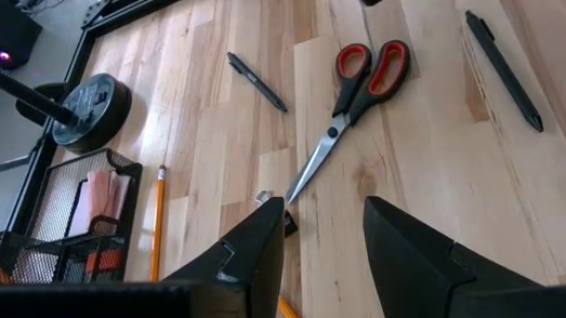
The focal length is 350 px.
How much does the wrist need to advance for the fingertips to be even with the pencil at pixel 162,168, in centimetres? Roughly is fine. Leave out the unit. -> 29
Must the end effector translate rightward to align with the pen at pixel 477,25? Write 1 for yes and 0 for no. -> 1
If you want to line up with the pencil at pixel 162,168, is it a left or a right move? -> left
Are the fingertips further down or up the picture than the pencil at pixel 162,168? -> down
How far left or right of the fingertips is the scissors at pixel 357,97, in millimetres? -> right: 48
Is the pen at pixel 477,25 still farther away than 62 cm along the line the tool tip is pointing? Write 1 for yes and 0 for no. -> 0
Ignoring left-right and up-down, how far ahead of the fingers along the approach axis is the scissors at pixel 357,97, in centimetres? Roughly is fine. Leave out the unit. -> 25
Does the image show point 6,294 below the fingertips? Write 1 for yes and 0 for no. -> 1
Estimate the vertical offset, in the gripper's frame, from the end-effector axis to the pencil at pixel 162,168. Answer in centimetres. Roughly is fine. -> down: 10
